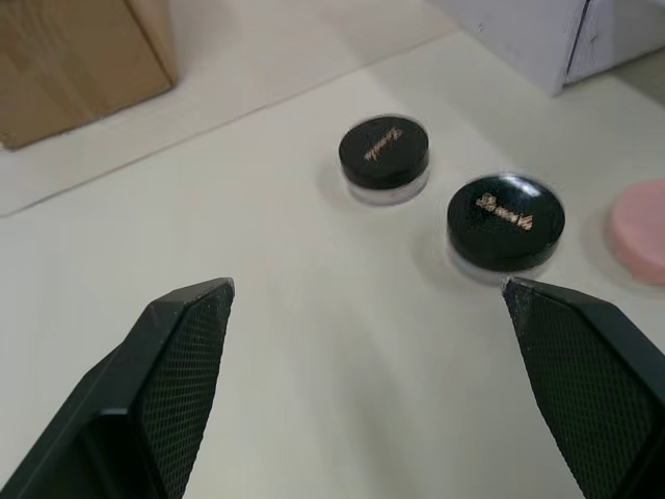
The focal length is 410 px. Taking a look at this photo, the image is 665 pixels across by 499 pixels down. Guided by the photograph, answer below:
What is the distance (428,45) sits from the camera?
1.056 feet

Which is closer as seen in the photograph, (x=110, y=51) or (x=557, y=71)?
(x=557, y=71)

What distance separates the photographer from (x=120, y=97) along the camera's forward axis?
34.6 cm

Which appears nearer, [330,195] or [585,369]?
[585,369]

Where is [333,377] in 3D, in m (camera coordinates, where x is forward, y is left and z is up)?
(0.185, -0.001, -0.059)

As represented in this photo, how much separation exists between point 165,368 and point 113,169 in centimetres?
32.2

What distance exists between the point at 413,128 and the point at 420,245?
0.230ft

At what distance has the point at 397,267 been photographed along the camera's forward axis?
0.21m

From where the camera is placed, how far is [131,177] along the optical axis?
326mm

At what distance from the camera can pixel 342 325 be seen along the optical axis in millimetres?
201

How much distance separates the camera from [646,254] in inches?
7.01

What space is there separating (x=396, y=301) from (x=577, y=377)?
0.428ft

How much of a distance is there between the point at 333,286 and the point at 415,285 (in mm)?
43

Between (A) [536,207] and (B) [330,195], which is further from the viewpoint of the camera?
(B) [330,195]

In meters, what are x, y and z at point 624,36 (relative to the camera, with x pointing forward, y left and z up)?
(0.236, -0.175, 0.125)

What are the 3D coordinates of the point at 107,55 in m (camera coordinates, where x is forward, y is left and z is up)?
(0.322, 0.178, 0.154)

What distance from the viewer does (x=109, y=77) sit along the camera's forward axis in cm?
33.3

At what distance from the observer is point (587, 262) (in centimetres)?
18.9

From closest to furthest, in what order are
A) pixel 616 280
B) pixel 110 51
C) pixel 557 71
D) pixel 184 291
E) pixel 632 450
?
pixel 632 450 < pixel 184 291 < pixel 616 280 < pixel 557 71 < pixel 110 51

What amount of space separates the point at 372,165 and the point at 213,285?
6.09 inches

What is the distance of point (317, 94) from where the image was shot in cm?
32.3

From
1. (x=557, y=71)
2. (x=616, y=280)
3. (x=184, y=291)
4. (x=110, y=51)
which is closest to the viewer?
(x=184, y=291)

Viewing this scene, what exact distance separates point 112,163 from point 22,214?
0.08 m
